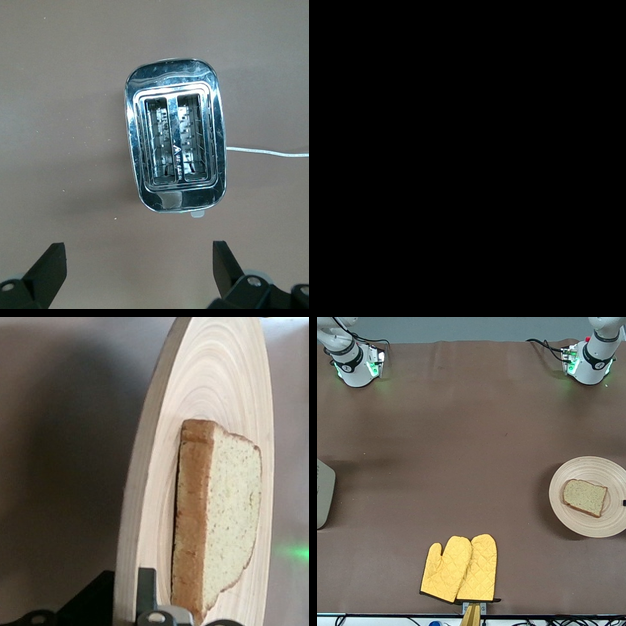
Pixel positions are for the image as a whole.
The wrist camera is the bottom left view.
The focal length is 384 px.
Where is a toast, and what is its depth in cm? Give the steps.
Pixel: (224, 506)
Endpoints: (212, 607), (221, 426)
Apparent size = √((221 - 212)² + (607 - 426)²) = 181 px
Physical size ≈ 11.2 cm
Depth = focal length · physical size / apparent size = 384 · 11.2 / 181 = 23.8 cm
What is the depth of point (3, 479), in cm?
20.0
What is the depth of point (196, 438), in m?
0.22
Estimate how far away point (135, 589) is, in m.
0.13
